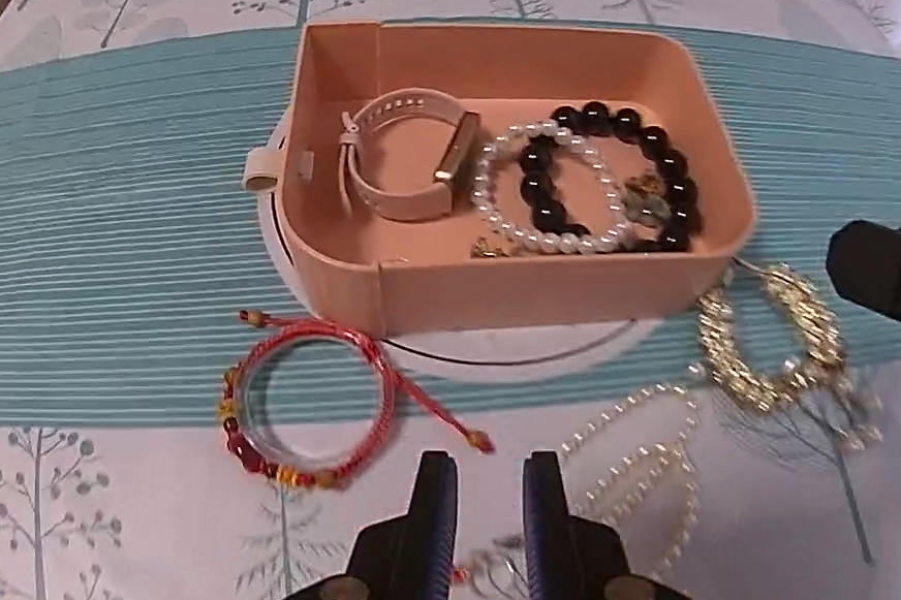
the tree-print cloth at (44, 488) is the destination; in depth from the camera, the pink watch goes closer
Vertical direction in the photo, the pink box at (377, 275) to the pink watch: up.
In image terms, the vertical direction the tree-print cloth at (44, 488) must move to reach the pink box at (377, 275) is up.
